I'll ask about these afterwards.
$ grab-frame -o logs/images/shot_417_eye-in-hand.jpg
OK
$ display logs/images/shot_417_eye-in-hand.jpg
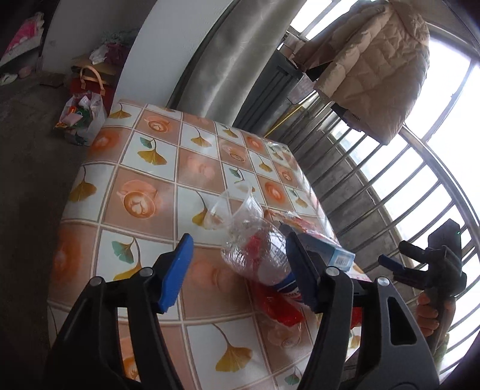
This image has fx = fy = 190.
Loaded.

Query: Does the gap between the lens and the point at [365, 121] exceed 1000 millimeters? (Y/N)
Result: N
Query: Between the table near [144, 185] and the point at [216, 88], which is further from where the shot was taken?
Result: the point at [216, 88]
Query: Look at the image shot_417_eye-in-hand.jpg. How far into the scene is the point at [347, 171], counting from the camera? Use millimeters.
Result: around 1153 millimeters
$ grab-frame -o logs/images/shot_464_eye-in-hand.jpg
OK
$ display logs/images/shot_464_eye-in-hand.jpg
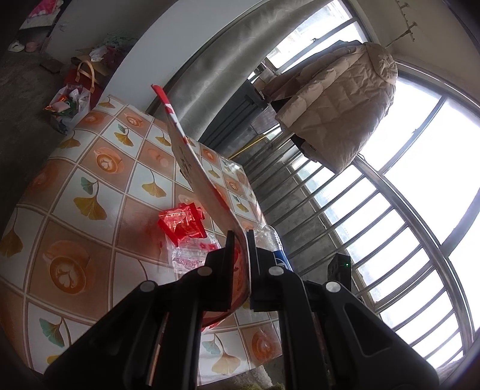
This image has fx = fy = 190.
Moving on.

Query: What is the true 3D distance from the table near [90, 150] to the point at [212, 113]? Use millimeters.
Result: around 782 millimeters
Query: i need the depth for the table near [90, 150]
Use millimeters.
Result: around 234 millimeters
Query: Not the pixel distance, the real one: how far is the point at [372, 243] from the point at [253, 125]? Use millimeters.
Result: around 1257 millimeters
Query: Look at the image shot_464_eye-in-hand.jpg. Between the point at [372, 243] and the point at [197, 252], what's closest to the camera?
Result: the point at [197, 252]
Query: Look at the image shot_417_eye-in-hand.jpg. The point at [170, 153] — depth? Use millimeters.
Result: around 318 millimeters
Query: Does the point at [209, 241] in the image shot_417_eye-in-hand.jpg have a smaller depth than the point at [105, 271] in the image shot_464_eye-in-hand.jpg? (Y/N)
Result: N
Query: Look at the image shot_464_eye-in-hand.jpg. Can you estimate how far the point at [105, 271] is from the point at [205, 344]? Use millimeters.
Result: around 157 millimeters
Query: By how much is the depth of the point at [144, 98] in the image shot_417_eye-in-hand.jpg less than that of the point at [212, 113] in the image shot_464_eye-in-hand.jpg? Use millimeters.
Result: 199 millimeters
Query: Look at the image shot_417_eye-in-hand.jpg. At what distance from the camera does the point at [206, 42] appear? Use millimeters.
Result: around 590 millimeters
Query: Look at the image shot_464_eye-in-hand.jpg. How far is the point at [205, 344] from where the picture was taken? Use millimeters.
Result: around 178 millimeters
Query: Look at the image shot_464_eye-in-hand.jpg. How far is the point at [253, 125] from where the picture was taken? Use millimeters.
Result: around 1494 millimeters
